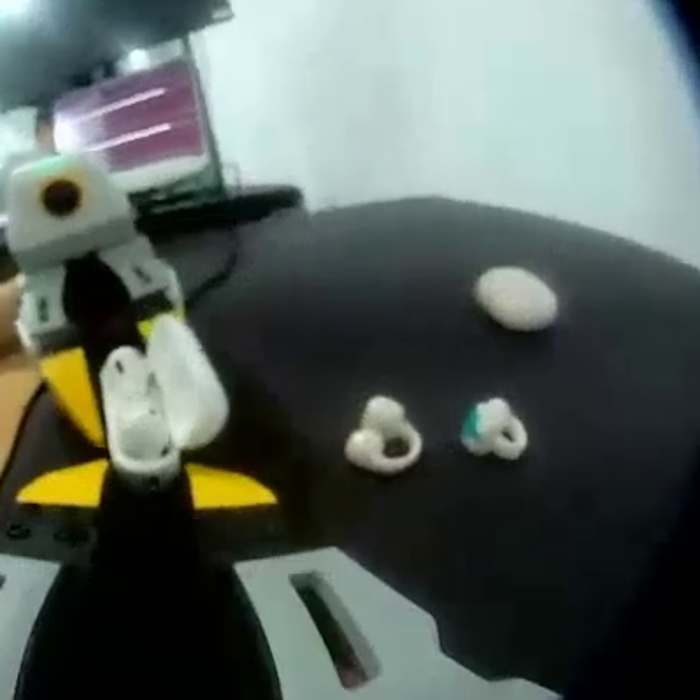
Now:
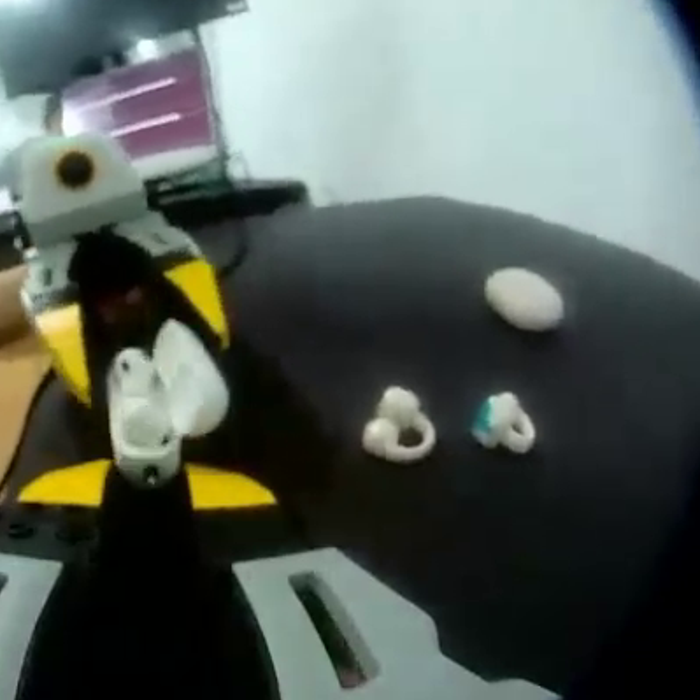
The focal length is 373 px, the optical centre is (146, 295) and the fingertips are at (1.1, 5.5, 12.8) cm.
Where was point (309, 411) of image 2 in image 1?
[294, 422]
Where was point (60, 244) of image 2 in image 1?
[48, 269]
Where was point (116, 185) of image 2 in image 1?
[102, 210]
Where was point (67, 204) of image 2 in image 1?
[54, 231]
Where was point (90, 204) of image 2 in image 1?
[76, 230]
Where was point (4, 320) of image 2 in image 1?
[0, 332]
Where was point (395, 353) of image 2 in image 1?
[382, 360]
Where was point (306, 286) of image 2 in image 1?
[295, 294]
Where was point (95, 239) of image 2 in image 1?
[83, 264]
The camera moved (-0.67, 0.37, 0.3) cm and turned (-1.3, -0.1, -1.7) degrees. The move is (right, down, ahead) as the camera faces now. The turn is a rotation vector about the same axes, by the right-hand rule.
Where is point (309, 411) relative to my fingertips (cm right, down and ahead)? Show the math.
In image 1: (294, 422)
Lens distortion: too large to triangulate
Depth ~ 14.0 cm
Right of the camera ~ 6.8 cm
Down from the camera ~ 4.9 cm
From the fingertips = (right, down, depth) - fingertips = (6.8, 4.9, 14.0) - (1.1, 5.5, 12.8) = (5.7, -0.6, 1.2) cm
If I closed now, would that point be between the fingertips? no
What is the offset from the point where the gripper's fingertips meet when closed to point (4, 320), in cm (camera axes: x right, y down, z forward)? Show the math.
In image 1: (0, 332)
Lens distortion: small
With the camera's turn undone = (0, 332) rotated by (1.3, 0.1, 1.7) degrees = (0, 319)
Parallax in x = 0 - 4 = -4 px, too small to triangulate
Depth ~ 31.0 cm
Right of the camera ~ -12.5 cm
Down from the camera ~ 2.2 cm
From the fingertips = (right, down, depth) - fingertips = (-12.5, 2.2, 31.0) - (1.1, 5.5, 12.8) = (-13.6, -3.3, 18.2) cm
If I closed now, would that point be between the fingertips? no
